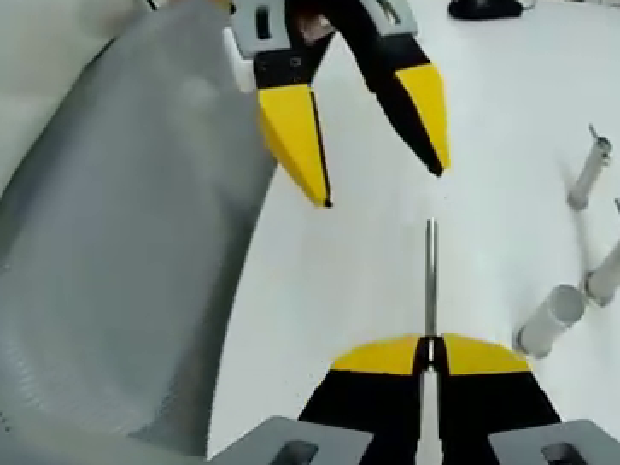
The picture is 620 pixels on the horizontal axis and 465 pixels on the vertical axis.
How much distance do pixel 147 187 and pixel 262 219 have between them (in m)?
0.094

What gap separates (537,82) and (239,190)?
314 mm

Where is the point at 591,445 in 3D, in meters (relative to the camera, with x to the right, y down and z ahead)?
(0.044, 0.041, 0.041)

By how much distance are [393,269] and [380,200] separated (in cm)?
5.8

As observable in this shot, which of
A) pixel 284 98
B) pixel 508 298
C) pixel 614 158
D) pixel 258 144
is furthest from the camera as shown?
pixel 258 144

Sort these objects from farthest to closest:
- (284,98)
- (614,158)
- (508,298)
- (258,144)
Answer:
(258,144) → (614,158) → (508,298) → (284,98)

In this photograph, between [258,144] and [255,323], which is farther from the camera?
[258,144]

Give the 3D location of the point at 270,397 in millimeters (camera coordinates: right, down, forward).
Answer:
(-30, 102, 210)

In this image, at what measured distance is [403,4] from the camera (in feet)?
0.503

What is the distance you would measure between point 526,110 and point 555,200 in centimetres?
11.1

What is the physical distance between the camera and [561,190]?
22.4 cm

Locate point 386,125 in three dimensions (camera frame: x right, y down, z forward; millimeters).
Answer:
(67, -96, 310)

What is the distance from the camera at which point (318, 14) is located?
178 millimetres

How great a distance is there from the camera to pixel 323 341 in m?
0.221

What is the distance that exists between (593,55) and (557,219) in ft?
0.911

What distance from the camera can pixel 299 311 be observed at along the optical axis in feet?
0.774

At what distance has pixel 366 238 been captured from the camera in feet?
0.827

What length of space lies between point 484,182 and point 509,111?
0.094 meters

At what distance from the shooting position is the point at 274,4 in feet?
0.482

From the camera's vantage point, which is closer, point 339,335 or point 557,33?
point 339,335

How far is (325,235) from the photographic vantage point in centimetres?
26.3

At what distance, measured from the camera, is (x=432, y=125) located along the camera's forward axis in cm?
13.4

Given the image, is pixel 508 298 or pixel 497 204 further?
pixel 497 204
